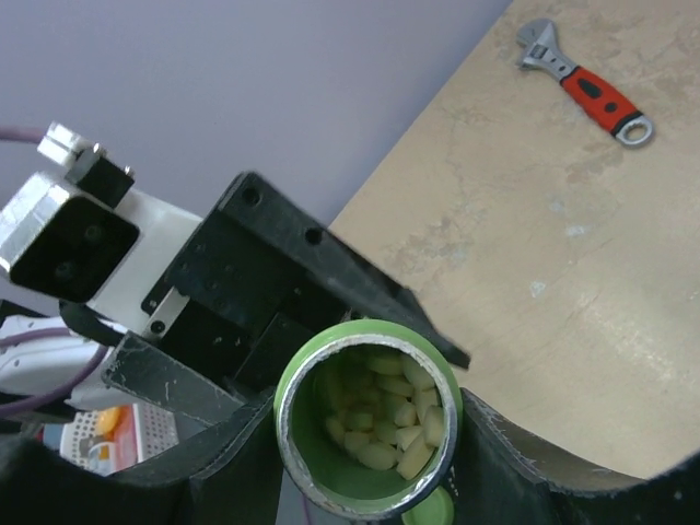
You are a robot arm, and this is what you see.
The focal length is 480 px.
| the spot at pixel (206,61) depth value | 22.8 in |
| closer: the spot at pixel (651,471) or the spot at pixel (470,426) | the spot at pixel (470,426) |
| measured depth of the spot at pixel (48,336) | 16.3 in |
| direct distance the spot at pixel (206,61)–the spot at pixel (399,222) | 12.3 in |
